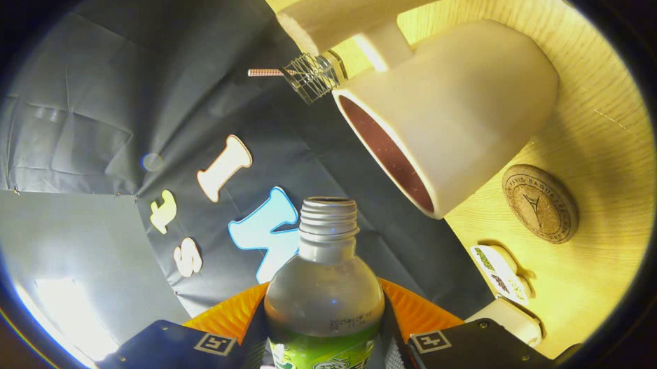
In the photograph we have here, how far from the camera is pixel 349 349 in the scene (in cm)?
8.7

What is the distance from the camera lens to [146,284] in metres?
0.960

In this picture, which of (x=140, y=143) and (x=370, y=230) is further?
(x=140, y=143)

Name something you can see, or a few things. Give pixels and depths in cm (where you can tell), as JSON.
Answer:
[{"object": "wooden table", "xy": [605, 139]}, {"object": "white cup", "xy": [465, 111], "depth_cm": 6.1}, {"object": "round cork coaster", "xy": [540, 202]}, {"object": "bottle", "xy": [325, 293], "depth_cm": 9.2}, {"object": "black cloth wall", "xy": [115, 104]}, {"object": "white block", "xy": [510, 318]}]

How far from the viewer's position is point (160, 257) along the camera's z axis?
957mm

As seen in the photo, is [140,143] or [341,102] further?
[140,143]

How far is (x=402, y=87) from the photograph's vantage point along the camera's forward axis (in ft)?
0.213

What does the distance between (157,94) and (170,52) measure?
0.212 meters

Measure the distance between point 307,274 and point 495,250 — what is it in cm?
29.3

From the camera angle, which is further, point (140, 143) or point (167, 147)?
point (167, 147)

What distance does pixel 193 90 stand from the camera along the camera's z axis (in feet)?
2.389

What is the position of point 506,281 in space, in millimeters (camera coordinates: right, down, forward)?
(285, 174, 250)

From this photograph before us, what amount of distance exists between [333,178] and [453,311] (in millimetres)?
583

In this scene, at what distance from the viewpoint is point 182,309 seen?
87.1cm

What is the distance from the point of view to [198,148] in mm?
893

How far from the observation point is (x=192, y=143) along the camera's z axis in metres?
0.905

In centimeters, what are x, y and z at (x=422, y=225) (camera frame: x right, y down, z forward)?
(24.6, 12.0, 55.5)
